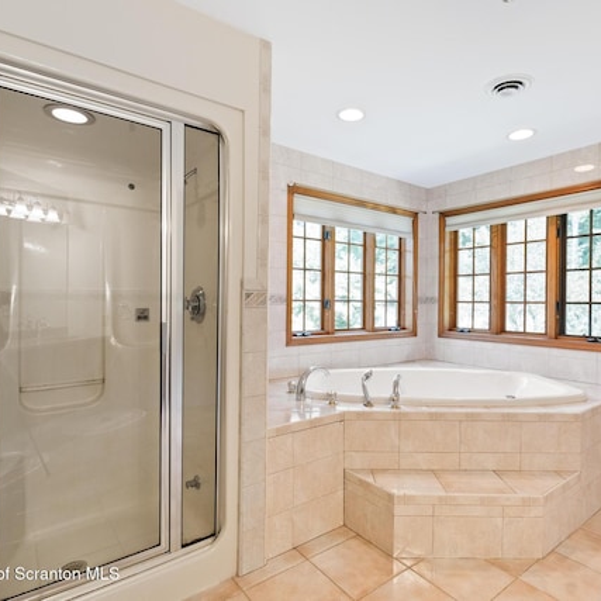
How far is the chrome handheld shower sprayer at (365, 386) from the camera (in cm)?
226.9
